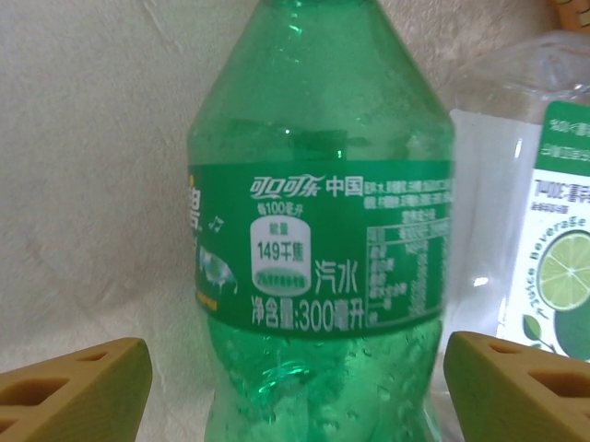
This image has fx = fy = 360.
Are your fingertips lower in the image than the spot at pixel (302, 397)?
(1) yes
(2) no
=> 2
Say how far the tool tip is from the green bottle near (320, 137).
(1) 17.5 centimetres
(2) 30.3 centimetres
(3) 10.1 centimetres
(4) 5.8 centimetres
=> 4
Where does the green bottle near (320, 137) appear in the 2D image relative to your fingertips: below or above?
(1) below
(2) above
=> 2
